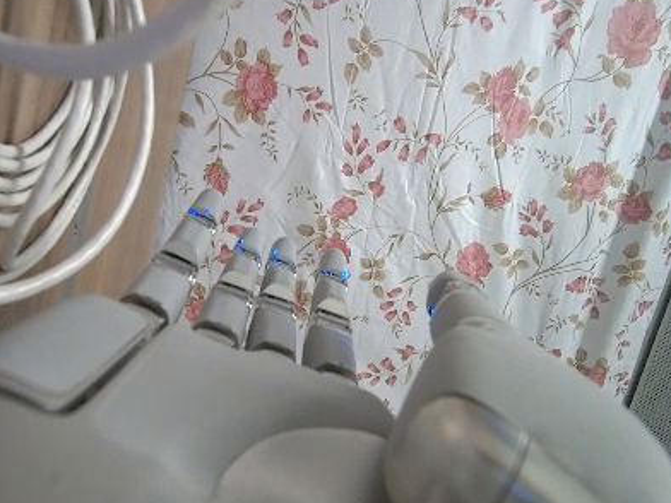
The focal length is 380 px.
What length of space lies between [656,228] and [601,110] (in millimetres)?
213

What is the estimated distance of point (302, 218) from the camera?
0.566 meters

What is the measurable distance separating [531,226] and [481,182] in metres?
0.113

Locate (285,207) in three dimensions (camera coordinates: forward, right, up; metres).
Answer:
(0.558, -0.078, 0.059)

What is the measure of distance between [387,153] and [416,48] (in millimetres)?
137

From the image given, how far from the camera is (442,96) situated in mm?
589

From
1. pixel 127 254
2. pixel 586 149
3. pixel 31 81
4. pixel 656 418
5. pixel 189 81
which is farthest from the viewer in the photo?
pixel 656 418

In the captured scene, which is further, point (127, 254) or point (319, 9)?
point (319, 9)

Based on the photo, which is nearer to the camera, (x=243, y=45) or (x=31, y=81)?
(x=31, y=81)

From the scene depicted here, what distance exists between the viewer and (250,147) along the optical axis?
0.533 metres

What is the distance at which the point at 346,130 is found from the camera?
0.563 m

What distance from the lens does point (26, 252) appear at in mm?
162

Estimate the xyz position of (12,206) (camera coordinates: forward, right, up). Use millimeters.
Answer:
(148, -137, 18)

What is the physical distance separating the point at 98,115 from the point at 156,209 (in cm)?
28.4

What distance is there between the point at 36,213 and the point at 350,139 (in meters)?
0.459

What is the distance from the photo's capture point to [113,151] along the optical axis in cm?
27.0

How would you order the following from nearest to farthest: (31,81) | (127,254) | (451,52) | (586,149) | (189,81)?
(31,81) → (127,254) → (189,81) → (451,52) → (586,149)

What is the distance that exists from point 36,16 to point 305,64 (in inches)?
16.48

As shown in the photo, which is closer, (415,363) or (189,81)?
(189,81)

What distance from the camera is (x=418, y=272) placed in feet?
2.055

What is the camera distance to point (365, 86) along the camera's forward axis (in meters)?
0.560

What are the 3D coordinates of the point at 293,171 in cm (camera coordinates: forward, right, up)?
(55.2, -6.4, 10.6)

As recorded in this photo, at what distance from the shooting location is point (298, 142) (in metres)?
0.548
